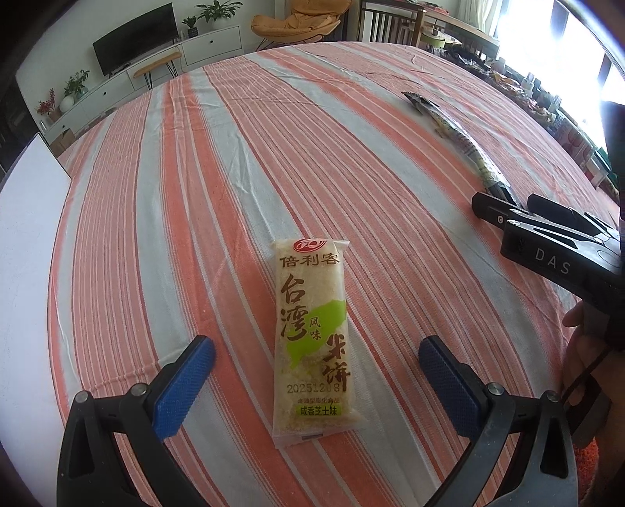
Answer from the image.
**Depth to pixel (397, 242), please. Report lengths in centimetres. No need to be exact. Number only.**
14

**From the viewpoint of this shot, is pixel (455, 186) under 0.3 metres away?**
Yes.

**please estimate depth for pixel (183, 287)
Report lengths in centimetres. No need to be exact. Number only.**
12

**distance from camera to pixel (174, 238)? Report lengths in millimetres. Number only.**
139

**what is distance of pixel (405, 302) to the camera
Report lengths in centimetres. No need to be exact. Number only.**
12

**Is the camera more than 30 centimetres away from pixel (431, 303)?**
No.

